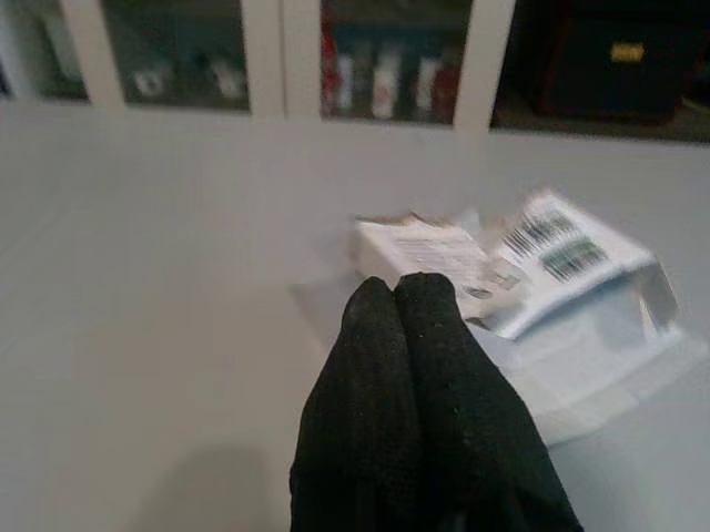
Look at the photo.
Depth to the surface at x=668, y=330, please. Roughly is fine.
~19 centimetres
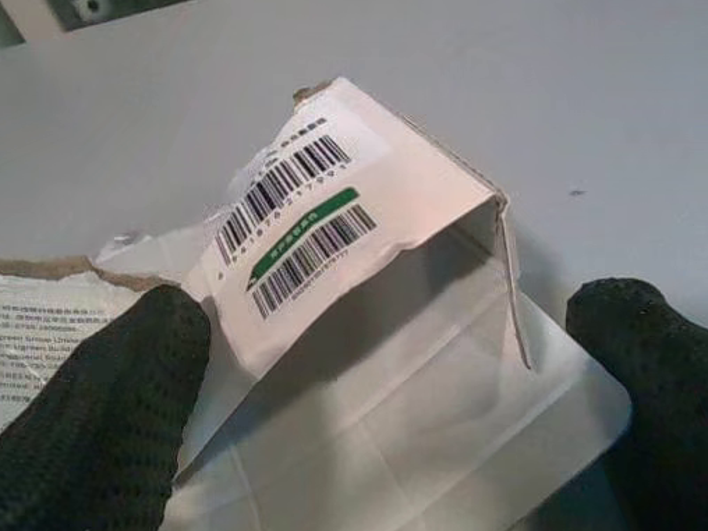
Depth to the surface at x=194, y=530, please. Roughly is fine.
~10 centimetres
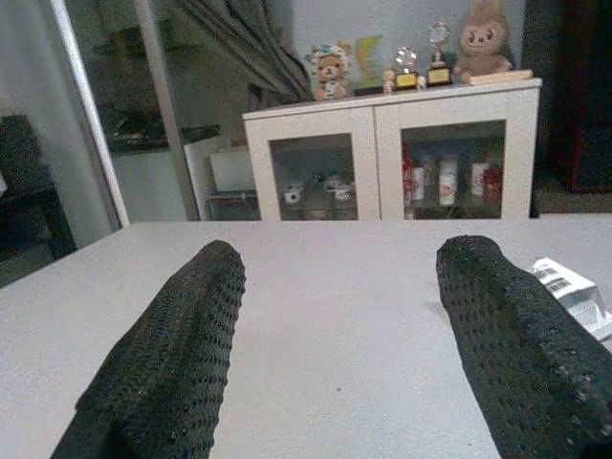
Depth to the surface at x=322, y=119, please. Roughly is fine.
~97 centimetres
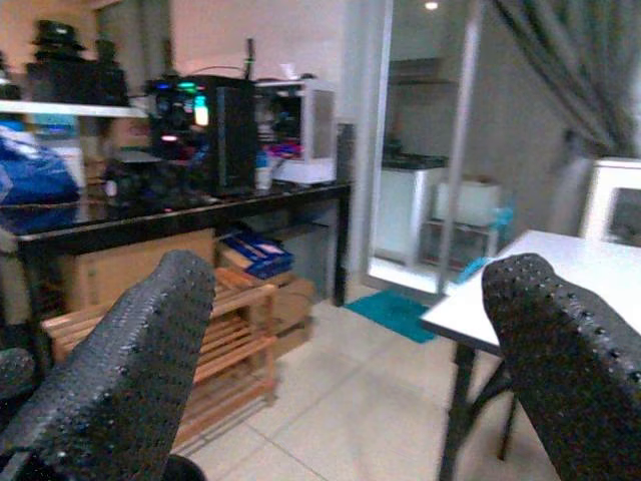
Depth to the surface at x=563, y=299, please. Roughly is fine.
~8 centimetres
